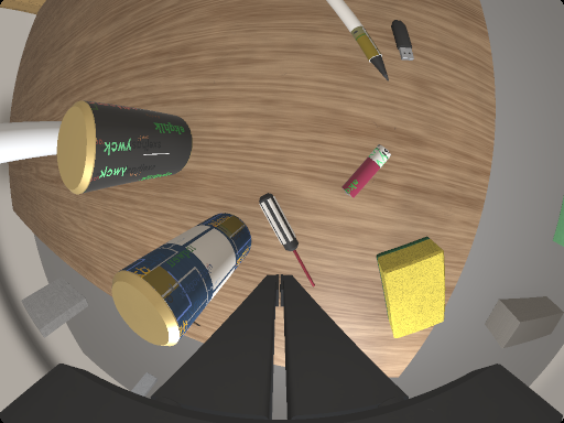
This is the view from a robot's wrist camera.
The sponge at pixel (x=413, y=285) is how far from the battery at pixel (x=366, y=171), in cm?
10.9 cm
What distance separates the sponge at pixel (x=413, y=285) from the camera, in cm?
15.9 cm
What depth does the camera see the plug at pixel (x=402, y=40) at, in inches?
5.2 in
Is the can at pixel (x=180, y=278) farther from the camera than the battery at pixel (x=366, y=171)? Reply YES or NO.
NO
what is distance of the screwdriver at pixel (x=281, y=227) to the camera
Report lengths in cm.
19.2 cm
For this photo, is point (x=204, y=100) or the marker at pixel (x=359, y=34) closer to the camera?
The marker at pixel (x=359, y=34)
